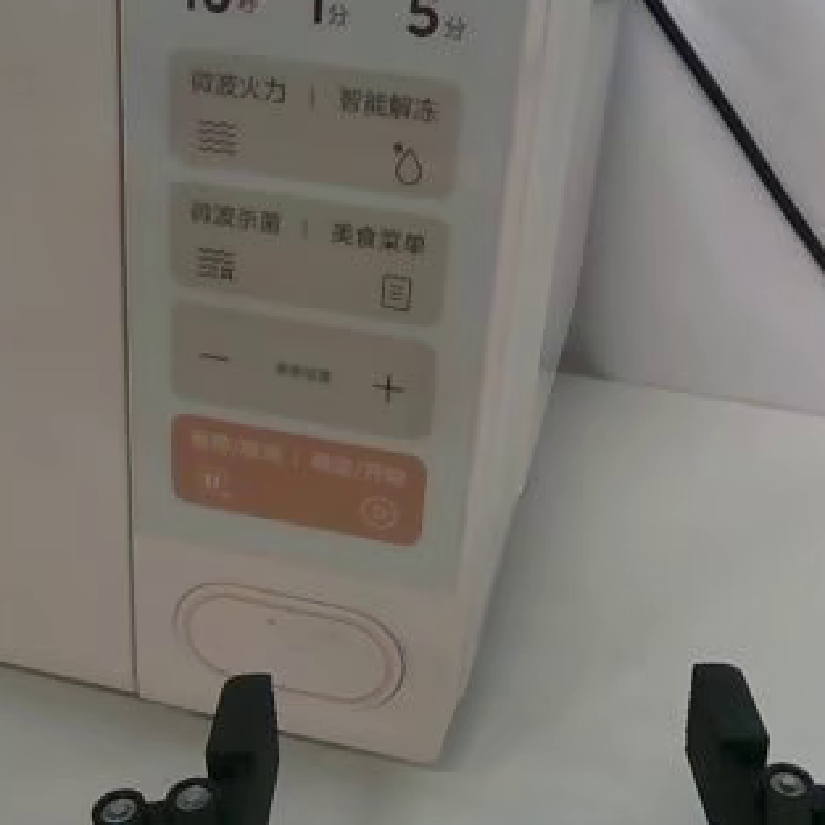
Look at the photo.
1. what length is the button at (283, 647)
5.6 cm
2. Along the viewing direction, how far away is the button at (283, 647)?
24.7 cm
